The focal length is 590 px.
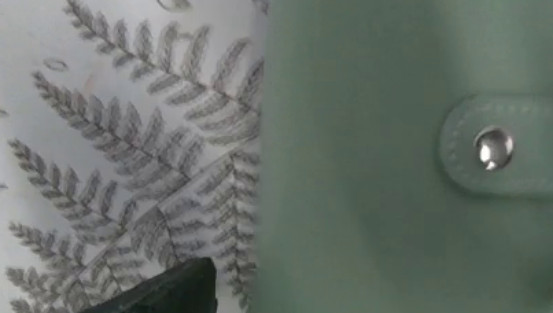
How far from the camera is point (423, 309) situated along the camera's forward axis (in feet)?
0.450

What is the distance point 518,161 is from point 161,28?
0.091 m

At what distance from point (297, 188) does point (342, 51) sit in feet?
0.107

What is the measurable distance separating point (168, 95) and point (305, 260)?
2.09 inches

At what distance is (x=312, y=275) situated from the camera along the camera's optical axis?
14.0 centimetres

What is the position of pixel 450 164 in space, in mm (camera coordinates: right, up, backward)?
(39, -2, -129)

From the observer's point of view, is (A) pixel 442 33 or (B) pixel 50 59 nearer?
(A) pixel 442 33

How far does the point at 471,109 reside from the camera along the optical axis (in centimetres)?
12.7

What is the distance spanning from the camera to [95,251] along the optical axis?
0.528 feet

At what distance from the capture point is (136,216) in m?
0.158

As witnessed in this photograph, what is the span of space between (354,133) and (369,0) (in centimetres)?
2.9

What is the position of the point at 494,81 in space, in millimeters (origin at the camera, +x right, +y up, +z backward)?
(49, 17, -127)

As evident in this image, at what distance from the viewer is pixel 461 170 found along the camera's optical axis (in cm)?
12.9

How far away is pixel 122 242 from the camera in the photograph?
160mm

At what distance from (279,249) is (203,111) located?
3.9cm

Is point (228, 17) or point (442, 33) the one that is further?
point (228, 17)

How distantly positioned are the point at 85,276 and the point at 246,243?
0.042 metres

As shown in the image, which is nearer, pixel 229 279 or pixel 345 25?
pixel 345 25

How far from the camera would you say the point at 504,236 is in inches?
5.17

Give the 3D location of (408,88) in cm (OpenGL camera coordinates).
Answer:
(2.9, 1.5, -13.0)

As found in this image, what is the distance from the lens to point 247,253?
0.509ft
